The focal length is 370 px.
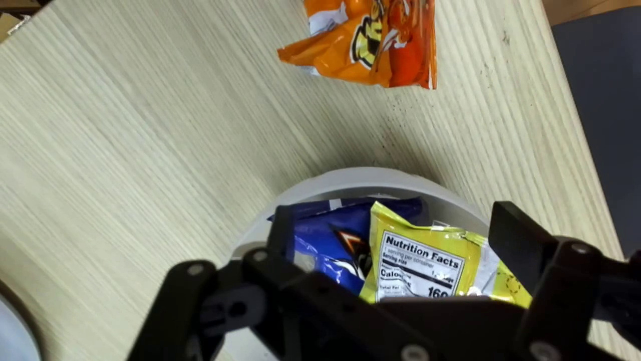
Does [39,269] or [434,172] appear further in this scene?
[39,269]

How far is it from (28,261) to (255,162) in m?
0.233

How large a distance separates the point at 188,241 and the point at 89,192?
8.7 cm

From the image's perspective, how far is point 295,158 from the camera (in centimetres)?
28.4

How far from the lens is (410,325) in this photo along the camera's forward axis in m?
0.087

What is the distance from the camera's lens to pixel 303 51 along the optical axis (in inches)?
8.75

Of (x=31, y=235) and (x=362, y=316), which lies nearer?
(x=362, y=316)

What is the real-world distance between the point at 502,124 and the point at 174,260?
0.960 feet

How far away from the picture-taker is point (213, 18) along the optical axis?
0.242m

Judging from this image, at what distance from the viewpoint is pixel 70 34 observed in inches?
9.78

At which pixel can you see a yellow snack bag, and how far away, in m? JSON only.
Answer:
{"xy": [425, 260], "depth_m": 0.211}

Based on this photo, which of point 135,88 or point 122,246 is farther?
point 122,246

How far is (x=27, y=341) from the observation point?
363 millimetres

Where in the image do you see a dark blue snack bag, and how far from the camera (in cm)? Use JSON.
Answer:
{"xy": [325, 241], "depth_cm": 22.7}

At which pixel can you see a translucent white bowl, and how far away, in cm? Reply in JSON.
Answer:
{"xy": [370, 178], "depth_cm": 22.0}

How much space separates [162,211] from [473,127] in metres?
0.256

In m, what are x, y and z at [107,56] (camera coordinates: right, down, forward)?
(-0.149, -0.086, 0.254)

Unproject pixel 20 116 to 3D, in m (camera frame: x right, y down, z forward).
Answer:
(-0.225, -0.047, 0.273)

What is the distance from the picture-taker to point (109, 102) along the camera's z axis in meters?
0.267

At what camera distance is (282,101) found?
0.265 metres
